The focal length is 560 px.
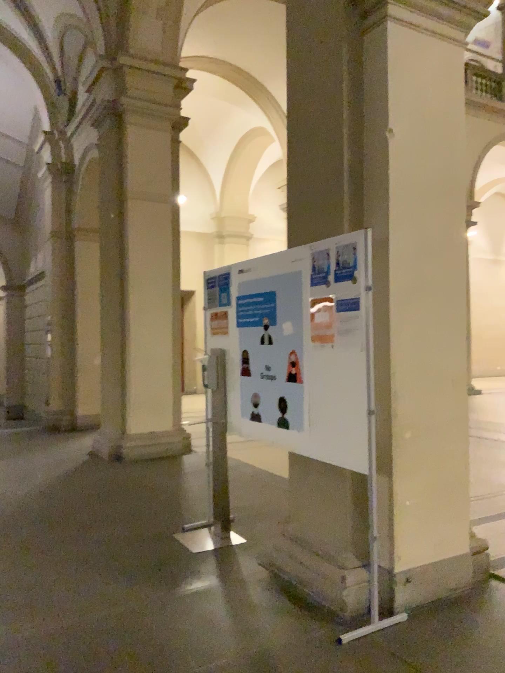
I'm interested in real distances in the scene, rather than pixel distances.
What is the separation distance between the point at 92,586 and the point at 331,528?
140 cm

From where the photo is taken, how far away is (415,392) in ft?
9.75

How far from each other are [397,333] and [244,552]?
1784mm

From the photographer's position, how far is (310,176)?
3.18m

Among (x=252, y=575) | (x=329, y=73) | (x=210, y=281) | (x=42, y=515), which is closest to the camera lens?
(x=329, y=73)

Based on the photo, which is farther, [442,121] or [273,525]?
[273,525]

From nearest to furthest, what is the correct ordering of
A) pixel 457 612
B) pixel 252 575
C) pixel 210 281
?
1. pixel 457 612
2. pixel 252 575
3. pixel 210 281

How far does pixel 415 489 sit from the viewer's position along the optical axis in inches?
116

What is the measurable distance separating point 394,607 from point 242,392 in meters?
1.56

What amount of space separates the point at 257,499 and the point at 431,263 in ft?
8.57

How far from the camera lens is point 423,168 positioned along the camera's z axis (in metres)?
3.02

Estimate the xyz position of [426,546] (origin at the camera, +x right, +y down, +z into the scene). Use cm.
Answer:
(93, 116, 298)

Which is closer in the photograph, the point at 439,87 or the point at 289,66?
the point at 439,87

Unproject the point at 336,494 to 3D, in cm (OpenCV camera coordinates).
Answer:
(45, 88, 298)

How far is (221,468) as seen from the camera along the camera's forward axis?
12.9 ft

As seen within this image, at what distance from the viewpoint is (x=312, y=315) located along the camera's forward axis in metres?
2.98

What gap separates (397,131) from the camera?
2934 mm

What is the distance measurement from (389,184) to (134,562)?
2705mm

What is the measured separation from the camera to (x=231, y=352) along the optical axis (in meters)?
3.85

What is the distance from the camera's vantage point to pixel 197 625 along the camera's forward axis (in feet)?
8.95

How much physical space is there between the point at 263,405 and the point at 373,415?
0.91m

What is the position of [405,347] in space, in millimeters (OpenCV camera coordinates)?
(803, 94, 2936)

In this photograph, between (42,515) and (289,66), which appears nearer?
(289,66)
